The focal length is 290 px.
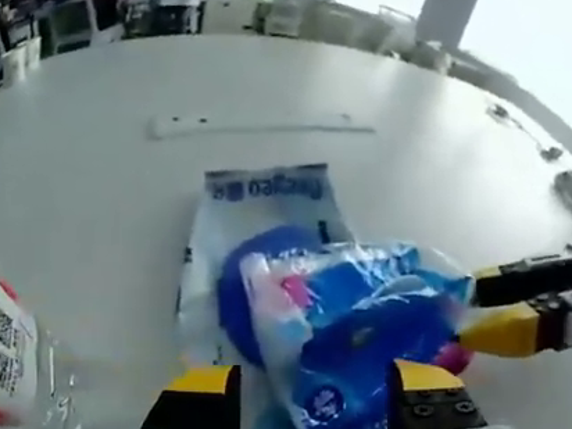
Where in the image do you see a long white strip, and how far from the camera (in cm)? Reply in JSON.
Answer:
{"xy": [257, 122], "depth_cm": 34.1}

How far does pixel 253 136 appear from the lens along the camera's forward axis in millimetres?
316

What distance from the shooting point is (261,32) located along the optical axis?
262.1 centimetres

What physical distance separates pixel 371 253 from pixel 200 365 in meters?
0.132

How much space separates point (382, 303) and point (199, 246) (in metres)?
0.116

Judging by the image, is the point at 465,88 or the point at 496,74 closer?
the point at 465,88

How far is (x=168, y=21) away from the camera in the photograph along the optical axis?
1988 mm

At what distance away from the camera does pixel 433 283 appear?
162 millimetres

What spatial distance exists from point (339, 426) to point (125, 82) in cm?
51.7

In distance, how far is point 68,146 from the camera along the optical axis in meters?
0.259

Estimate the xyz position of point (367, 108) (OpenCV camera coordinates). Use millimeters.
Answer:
(130, -175, 450)

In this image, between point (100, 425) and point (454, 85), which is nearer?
point (100, 425)

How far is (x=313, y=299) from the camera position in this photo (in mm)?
152

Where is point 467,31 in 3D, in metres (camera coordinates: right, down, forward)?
(1.537, -1.673, 1.863)

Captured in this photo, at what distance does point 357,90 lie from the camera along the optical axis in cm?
51.7

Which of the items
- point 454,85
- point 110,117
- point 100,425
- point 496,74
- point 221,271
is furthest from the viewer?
point 496,74

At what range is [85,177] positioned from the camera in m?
0.229

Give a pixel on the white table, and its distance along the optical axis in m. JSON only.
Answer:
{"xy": [110, 177], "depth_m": 0.234}

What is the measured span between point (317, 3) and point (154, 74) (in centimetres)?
110.5
